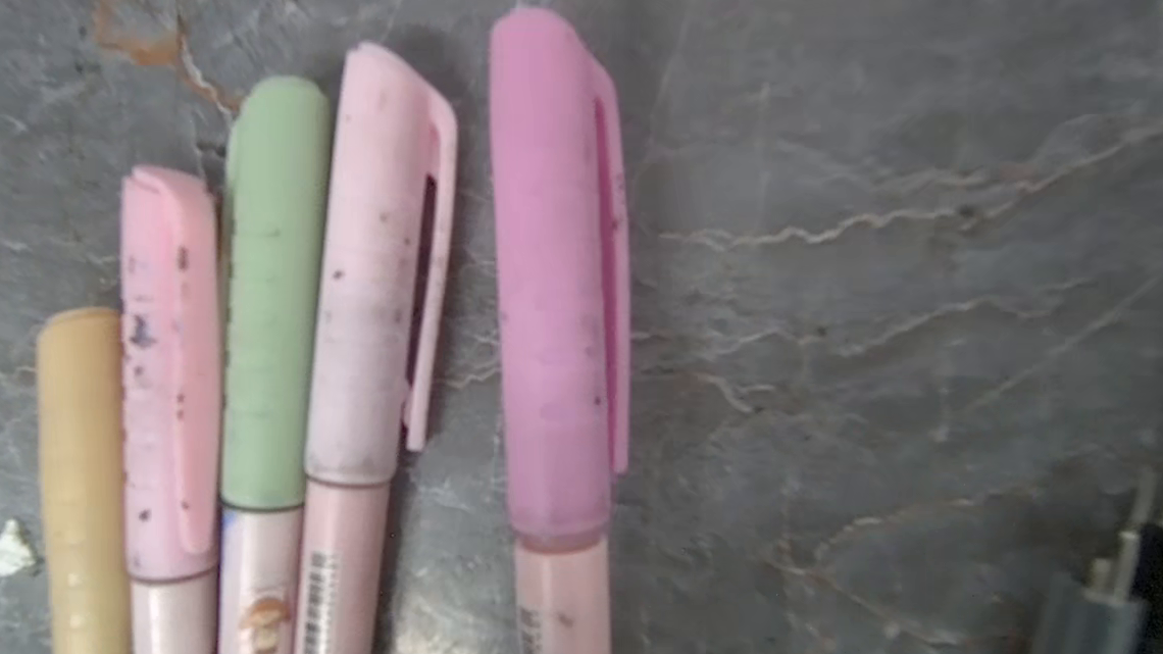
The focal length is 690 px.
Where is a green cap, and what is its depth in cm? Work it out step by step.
Position in the image: (281, 138)
Edge pixels: (229, 289), (317, 296)
Span in pixels = √((317 - 229)² + (296 - 289)²) = 88 px
Real span ≈ 1.3 cm
Depth = focal length × real span / span in pixels = 690 × 1.3 / 88 = 10.2 cm
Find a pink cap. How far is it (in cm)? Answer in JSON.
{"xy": [553, 96], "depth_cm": 8.0}
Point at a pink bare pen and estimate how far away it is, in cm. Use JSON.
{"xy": [396, 121], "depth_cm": 9.6}
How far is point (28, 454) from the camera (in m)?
0.119
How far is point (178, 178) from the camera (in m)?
0.103
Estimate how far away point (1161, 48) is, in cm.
9.5
